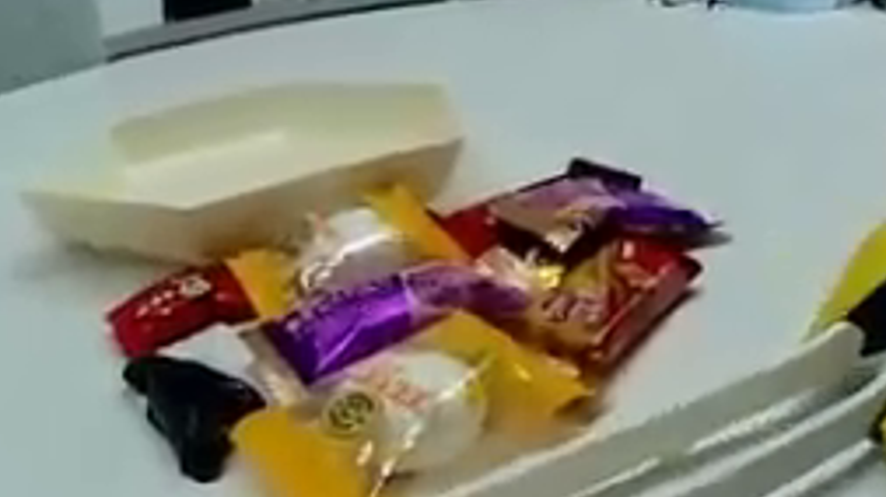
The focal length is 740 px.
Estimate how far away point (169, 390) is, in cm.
17.1
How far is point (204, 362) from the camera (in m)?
0.202
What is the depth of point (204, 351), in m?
0.205
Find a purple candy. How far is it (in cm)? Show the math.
Position in the image: (327, 334)
Opposite edges: (278, 351), (498, 282)
Span in the image = √((498 - 278)² + (351 - 282)²) = 231 px
Real span ≈ 6.4 cm
Depth = focal length · real span / span in the image = 740 · 6.4 / 231 = 20.5 cm
